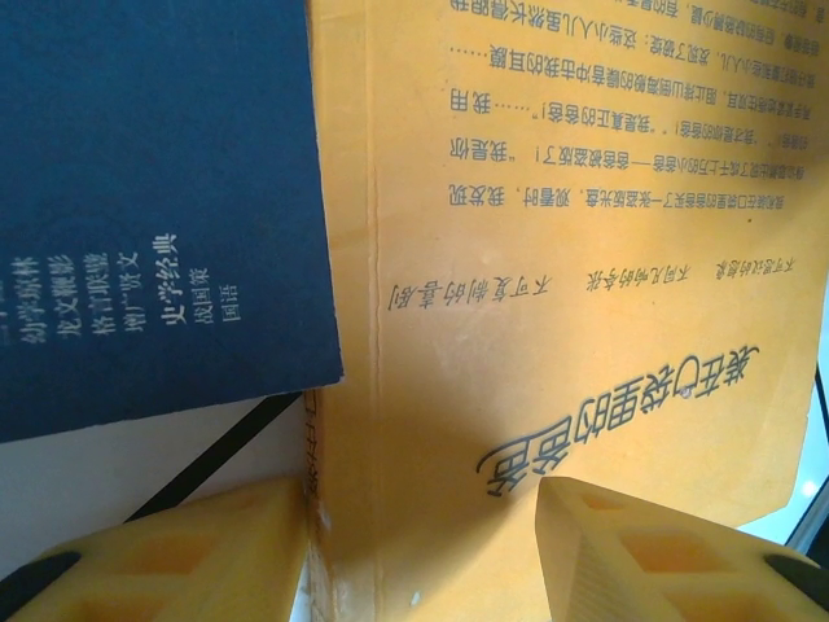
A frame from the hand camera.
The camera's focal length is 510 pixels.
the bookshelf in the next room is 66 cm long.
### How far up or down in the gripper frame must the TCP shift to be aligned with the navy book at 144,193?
Up 5.9 centimeters

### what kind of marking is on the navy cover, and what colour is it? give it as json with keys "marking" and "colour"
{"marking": "chinese characters", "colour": "white"}

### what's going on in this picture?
a navy book and a yellow-orange book with chinese text lie on a light surface, with two yellow gripper fingers poking in at the bottom.

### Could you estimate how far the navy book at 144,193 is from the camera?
5.8 centimeters

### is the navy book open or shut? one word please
shut

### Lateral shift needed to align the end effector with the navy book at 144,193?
Left 3.2 centimeters

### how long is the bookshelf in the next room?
it's 66 cm long.

